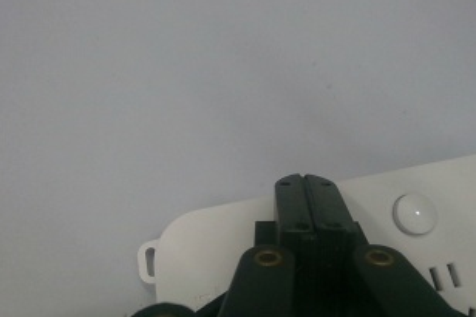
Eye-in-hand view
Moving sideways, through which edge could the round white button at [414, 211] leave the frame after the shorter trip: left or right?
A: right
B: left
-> A
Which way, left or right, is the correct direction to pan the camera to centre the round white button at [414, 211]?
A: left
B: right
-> B
